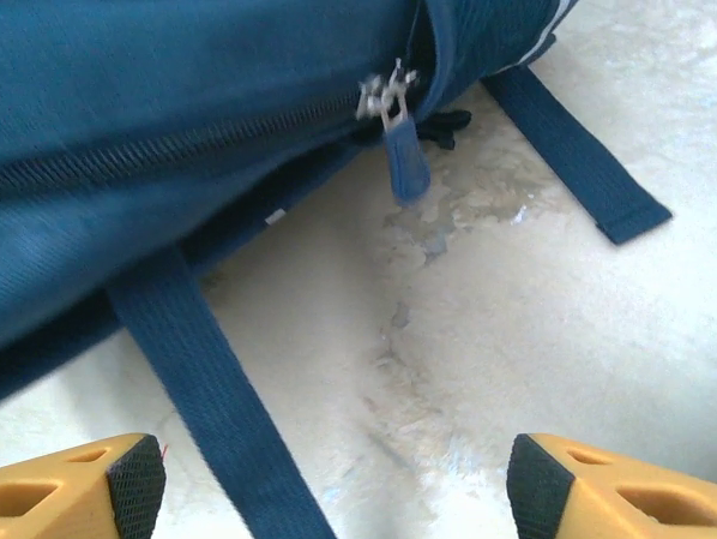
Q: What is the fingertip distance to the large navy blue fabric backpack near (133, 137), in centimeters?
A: My estimate: 9 centimeters.
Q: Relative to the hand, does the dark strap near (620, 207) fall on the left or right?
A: My answer: right.
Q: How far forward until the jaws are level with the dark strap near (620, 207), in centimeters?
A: The dark strap near (620, 207) is 14 centimeters ahead.
